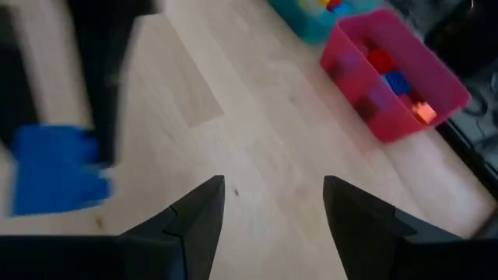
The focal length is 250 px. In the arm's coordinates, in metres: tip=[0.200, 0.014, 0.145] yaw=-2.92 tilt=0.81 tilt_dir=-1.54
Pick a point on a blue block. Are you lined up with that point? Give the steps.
Blue block: at (56, 171)
Where the gripper would land, going straight down: (229, 226)
Gap right in the image ≈ -0.083 m
Gap up in the image ≈ -0.001 m
Image right, in the arm's axes = (cos(yaw), sin(yaw)) = (cos(-2.92), sin(-2.92)) = (-0.976, -0.220)
Image up, in the arm's axes = (-sin(yaw), cos(yaw)) = (0.220, -0.976)
Move = gap right × image right + gap up × image up = -0.083 × (-0.976, -0.220) + (-0.001) × (0.220, -0.976) = (0.081, 0.019) m
Goal = tip + move = (0.200, 0.014) + (0.081, 0.019) = (0.281, 0.033) m
Distance to move = √(0.081² + 0.019²) = 0.083 m
Lined up (within 0.02 m)? 0.083 ≥ 0.02, so no
